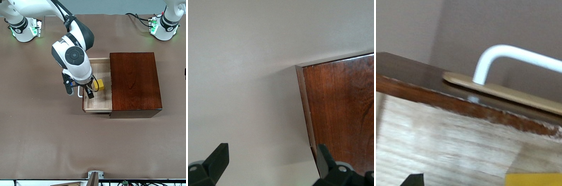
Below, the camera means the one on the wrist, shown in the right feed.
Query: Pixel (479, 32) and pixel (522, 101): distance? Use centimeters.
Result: About 16.7 cm
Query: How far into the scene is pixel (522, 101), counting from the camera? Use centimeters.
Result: About 17.7 cm
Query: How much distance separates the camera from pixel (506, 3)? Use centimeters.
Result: About 30.8 cm
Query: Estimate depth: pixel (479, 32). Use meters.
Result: About 0.323 m
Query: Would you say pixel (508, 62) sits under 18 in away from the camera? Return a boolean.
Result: True
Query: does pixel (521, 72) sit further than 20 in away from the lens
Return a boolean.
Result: False
